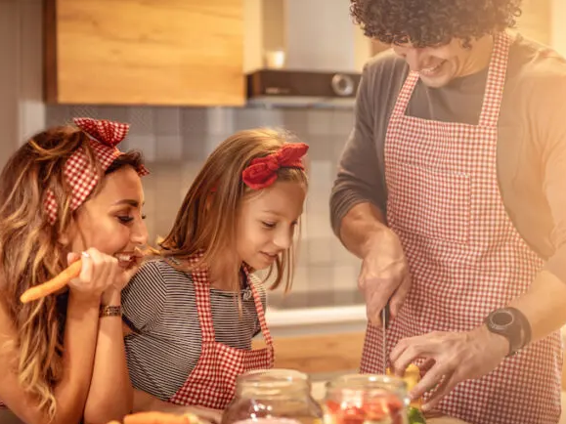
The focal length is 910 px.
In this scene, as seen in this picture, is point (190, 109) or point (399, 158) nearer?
point (399, 158)

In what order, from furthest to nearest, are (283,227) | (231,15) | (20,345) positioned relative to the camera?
(231,15), (283,227), (20,345)

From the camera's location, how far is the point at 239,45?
330cm

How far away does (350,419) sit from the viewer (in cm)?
94

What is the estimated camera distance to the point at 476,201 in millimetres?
1746

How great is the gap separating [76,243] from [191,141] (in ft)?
6.50

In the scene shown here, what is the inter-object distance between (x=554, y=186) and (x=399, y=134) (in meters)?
0.35

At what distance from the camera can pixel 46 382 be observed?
1.47 meters

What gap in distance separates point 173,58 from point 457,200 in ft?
5.53

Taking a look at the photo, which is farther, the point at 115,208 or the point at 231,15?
the point at 231,15

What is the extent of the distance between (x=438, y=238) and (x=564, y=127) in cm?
33

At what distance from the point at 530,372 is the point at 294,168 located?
23.7 inches

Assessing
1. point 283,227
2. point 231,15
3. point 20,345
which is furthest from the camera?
point 231,15

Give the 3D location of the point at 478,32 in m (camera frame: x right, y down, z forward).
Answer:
(0.36, -0.33, 1.68)

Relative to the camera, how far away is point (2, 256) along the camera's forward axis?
151 centimetres

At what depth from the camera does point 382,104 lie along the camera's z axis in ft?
6.28

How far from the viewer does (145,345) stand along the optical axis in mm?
1714

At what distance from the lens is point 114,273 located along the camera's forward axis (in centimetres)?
145

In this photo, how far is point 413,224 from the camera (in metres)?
1.86

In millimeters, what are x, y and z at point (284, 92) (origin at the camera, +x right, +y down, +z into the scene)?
(7, -426, 3231)

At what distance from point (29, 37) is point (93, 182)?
6.34 ft

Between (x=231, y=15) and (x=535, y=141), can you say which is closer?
(x=535, y=141)

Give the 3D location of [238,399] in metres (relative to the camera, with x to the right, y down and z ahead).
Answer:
(-0.05, 0.22, 1.07)
